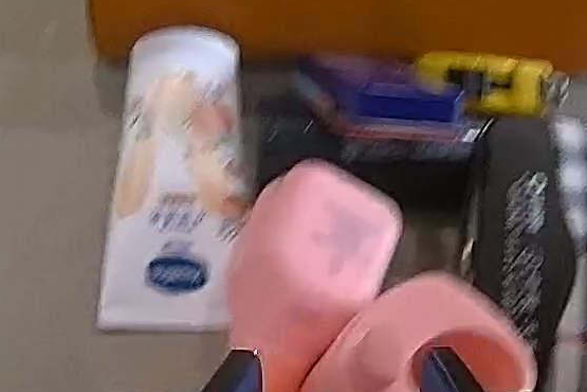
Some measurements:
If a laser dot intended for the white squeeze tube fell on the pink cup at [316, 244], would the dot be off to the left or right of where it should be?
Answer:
Right.
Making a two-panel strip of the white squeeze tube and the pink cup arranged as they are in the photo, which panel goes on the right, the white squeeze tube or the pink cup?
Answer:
The pink cup.
